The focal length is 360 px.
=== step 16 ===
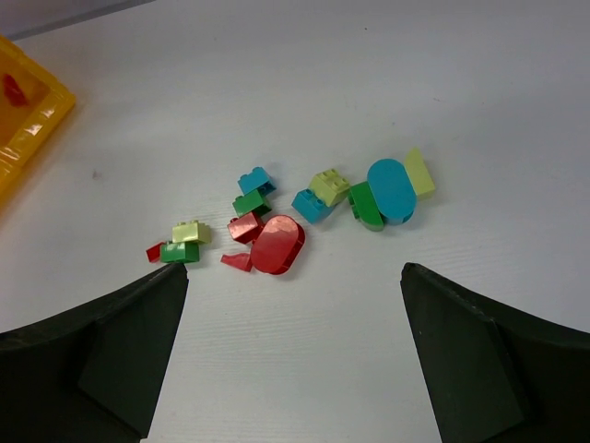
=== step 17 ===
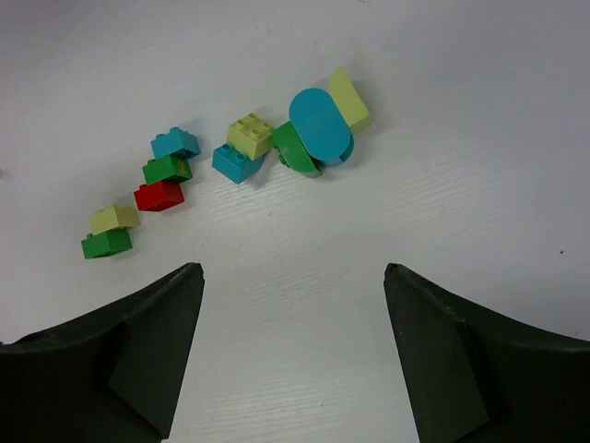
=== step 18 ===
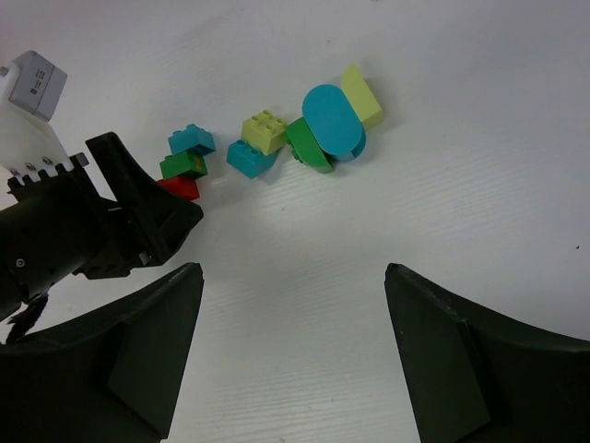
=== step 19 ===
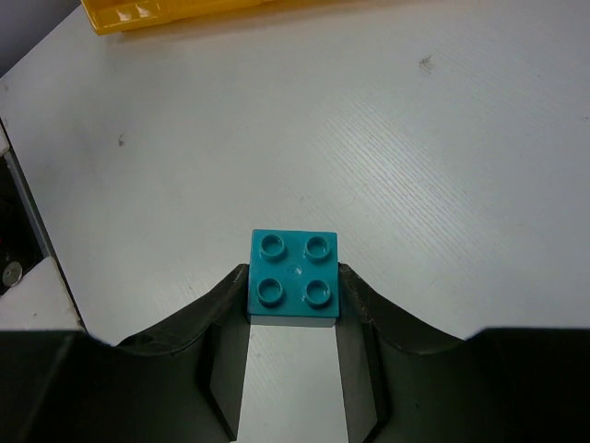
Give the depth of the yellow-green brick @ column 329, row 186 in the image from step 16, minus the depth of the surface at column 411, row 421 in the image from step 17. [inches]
2.6 inches
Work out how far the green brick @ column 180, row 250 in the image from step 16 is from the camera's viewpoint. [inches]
15.6 inches
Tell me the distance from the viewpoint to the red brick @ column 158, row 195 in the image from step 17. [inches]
13.0 inches
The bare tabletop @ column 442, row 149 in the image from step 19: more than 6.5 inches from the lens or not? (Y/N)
Y
